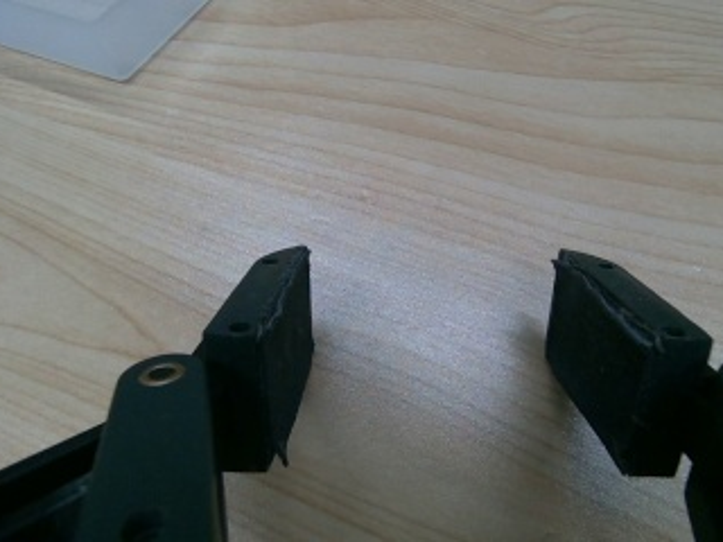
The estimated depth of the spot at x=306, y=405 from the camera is 10.4 centimeters.
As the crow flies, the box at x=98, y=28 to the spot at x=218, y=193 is 8.7 centimeters.
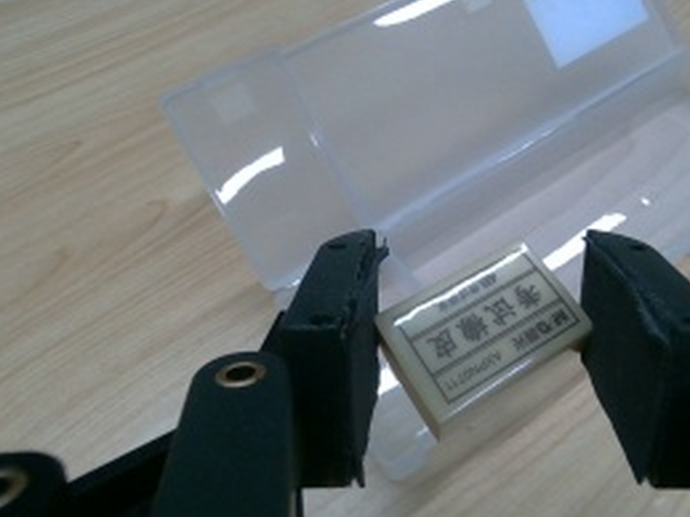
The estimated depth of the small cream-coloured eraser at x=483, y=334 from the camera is 8.8 centimeters.
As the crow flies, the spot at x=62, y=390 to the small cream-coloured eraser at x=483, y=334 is 17.9 centimeters.
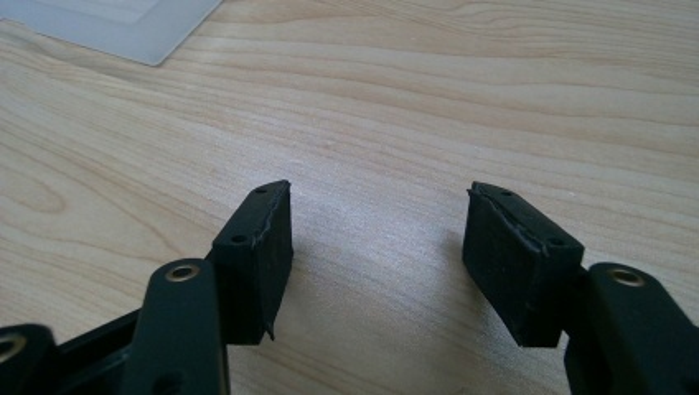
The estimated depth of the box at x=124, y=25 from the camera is 16.8 centimeters.
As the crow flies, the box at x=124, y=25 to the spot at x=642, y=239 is 22.6 centimeters.
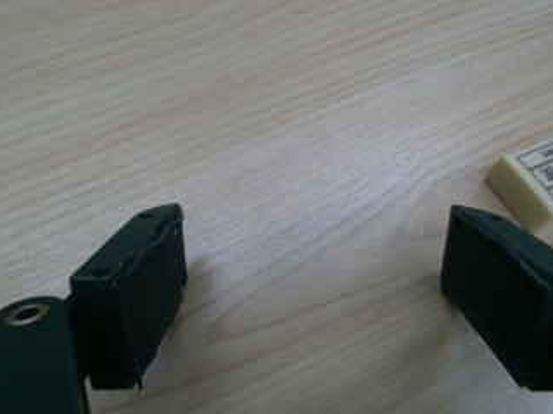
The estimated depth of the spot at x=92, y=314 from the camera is 6.3 centimeters.
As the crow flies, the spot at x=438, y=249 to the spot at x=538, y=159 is 4.0 centimeters.
